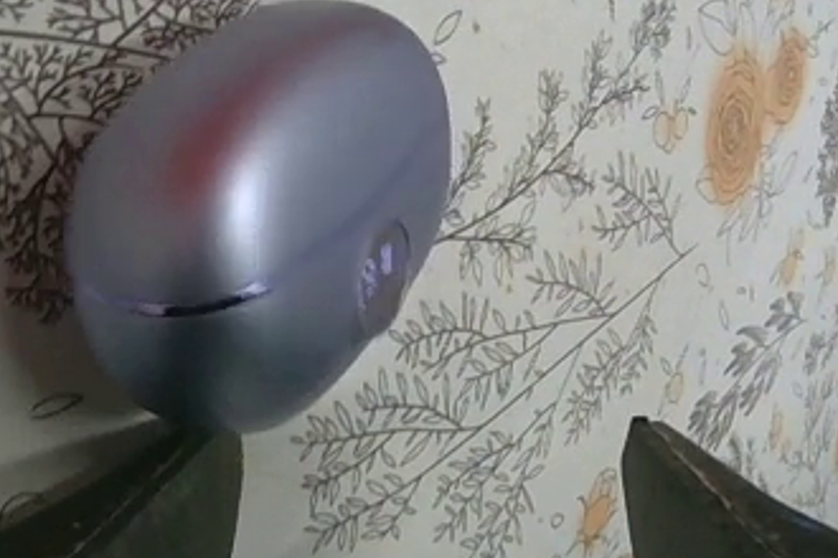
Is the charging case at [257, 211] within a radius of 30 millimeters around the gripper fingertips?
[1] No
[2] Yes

1

